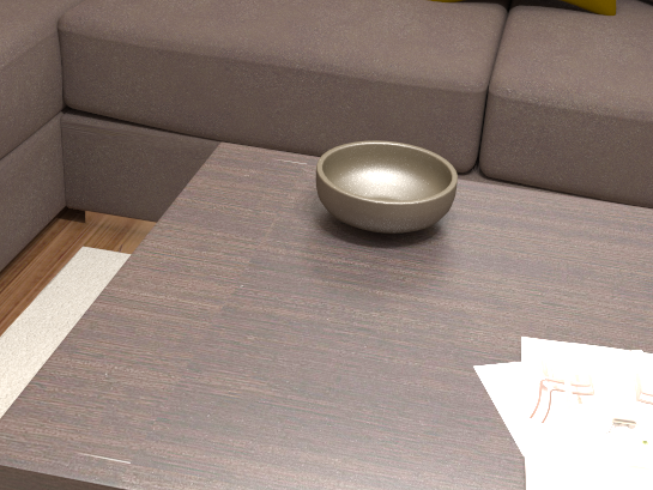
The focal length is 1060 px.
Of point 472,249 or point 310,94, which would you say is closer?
point 472,249

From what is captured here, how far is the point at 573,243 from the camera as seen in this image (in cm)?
164

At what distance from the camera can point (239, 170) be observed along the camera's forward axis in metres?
1.79

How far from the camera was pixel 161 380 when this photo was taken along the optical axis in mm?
1288

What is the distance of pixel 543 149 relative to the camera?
7.60 ft

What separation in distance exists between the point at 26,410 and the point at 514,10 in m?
1.91

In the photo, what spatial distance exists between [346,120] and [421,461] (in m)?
1.31

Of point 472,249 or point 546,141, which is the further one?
point 546,141

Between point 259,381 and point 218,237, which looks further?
point 218,237

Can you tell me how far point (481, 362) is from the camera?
4.44ft

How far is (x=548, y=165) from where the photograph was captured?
233 cm

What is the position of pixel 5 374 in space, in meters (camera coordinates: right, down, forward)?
(-0.64, 0.26, 2.17)

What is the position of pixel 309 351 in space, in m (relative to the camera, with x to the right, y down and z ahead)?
(-0.02, 0.13, 1.35)

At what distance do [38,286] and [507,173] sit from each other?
1096 millimetres

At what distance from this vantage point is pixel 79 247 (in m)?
2.63

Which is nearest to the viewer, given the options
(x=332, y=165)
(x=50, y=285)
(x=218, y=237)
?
(x=218, y=237)

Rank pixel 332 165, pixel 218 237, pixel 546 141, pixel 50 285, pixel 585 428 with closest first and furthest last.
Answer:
pixel 585 428 < pixel 218 237 < pixel 332 165 < pixel 546 141 < pixel 50 285

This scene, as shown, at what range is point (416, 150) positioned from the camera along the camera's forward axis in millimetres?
1715

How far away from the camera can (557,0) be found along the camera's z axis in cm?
282

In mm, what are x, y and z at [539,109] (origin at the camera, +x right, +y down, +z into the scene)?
(463, -294, 2277)

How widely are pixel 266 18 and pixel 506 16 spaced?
0.70 meters

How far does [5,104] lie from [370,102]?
2.55ft

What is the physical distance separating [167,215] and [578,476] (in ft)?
2.51
